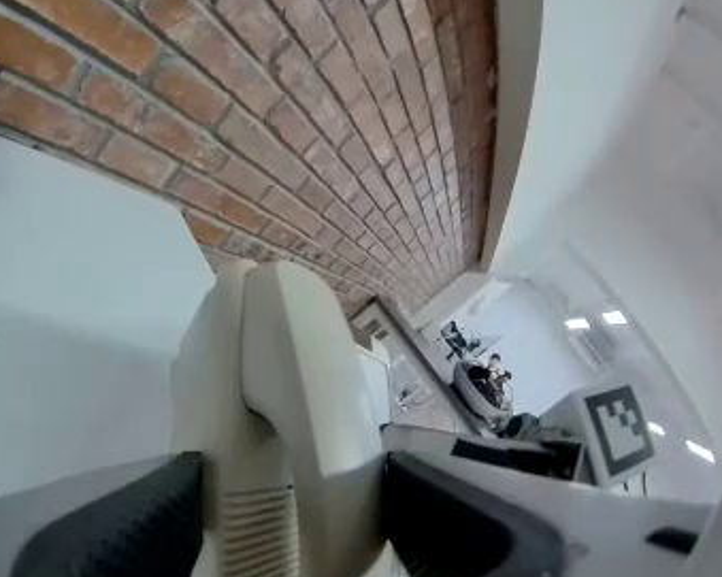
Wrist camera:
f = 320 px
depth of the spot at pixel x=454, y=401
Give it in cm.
140.6
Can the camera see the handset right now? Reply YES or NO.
YES
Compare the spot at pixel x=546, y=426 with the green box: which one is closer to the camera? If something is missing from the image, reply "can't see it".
can't see it
